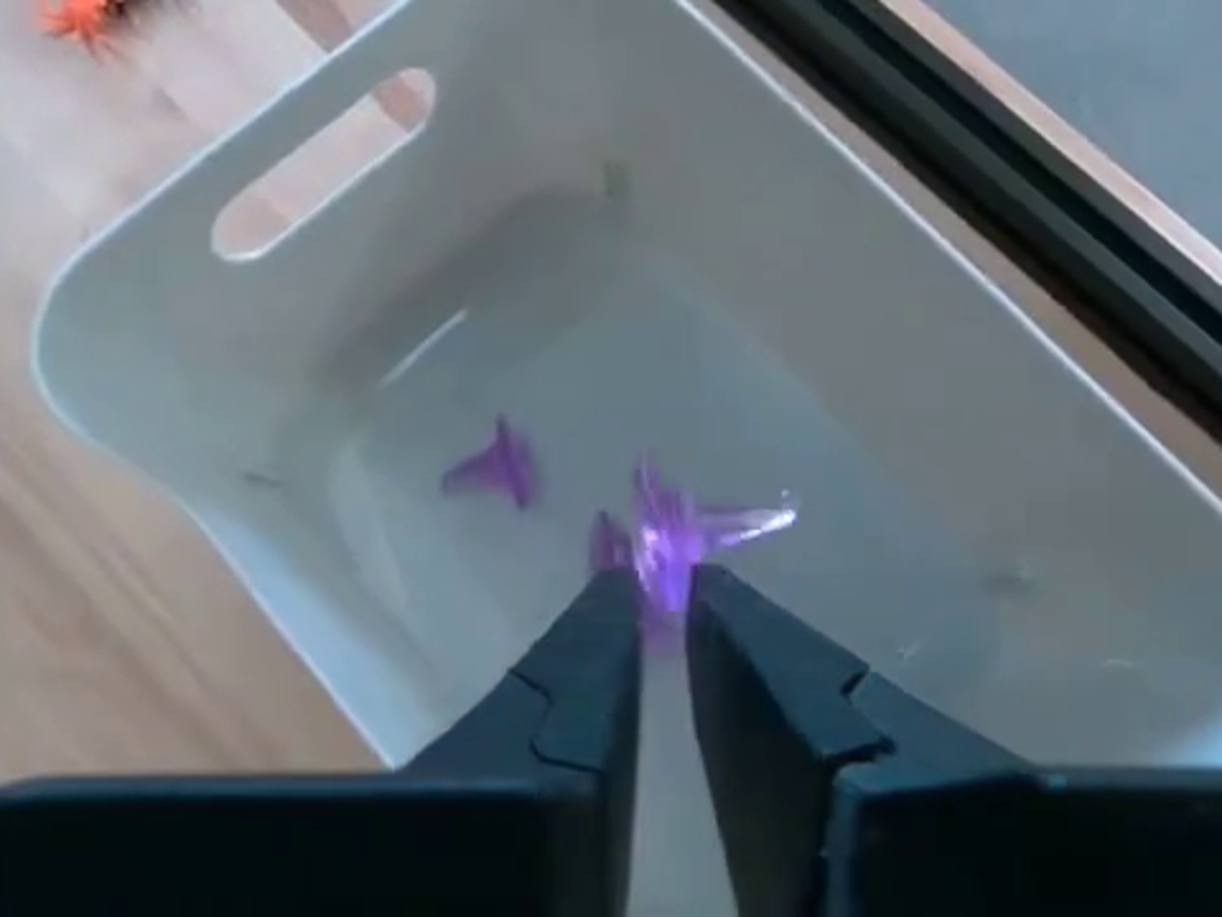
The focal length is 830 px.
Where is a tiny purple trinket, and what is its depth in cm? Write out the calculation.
Pixel: (495, 469)
Edges: (474, 453), (528, 504)
Size in the image = sqrt((528 - 474)^2 + (504 - 453)^2) = 74 px
Real size ≈ 2.0 cm
Distance = focal length * real size / size in the image = 830 * 2.0 / 74 = 22.4 cm
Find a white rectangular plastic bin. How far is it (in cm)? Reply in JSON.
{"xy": [619, 266], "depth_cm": 22.9}
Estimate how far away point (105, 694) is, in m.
0.213
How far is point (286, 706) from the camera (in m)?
0.211
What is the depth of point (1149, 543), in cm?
14.9
